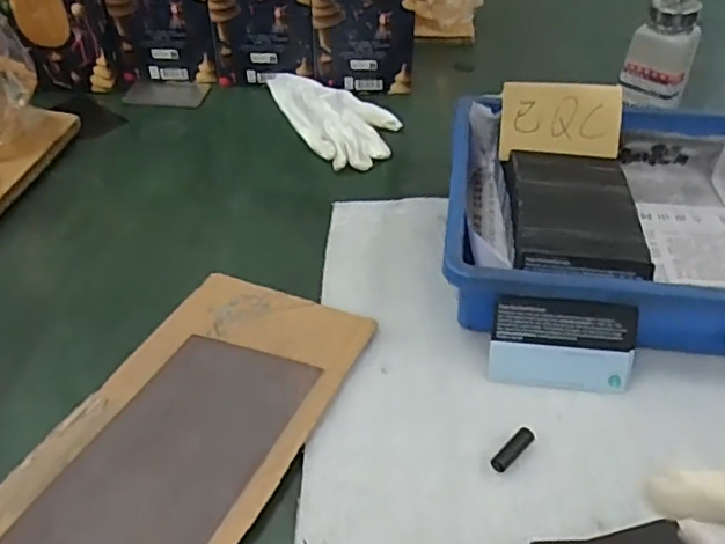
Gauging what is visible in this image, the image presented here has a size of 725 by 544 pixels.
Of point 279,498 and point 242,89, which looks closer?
point 279,498

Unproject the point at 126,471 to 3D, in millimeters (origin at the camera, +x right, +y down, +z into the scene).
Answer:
(-131, 111, 363)

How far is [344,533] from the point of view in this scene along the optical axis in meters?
0.343

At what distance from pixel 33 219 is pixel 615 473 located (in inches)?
19.00

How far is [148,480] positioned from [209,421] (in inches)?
1.84

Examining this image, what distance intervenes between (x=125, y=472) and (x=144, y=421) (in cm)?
3.4

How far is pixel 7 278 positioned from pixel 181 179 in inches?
6.45

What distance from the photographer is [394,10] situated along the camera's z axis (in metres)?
0.657

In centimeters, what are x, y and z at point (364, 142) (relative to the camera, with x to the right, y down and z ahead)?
(0.2, -12.2, 61.6)

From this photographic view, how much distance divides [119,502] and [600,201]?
37.3 centimetres

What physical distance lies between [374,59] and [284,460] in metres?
0.461

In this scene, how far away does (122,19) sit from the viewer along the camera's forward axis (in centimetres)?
68.7

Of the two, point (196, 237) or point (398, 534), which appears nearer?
point (398, 534)

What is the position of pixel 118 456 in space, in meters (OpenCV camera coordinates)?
(-0.138, 0.105, 0.371)

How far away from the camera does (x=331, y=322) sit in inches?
17.69

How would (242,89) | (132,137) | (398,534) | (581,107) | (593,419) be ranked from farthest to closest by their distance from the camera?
1. (242,89)
2. (132,137)
3. (581,107)
4. (593,419)
5. (398,534)

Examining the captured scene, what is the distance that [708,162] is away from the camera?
579 mm

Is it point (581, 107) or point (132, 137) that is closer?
point (581, 107)

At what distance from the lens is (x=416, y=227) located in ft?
1.753

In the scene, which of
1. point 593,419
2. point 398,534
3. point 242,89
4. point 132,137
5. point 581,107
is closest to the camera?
point 398,534

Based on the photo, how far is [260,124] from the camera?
25.72 inches

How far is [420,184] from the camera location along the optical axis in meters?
0.587

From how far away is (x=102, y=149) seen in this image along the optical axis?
2.040 feet
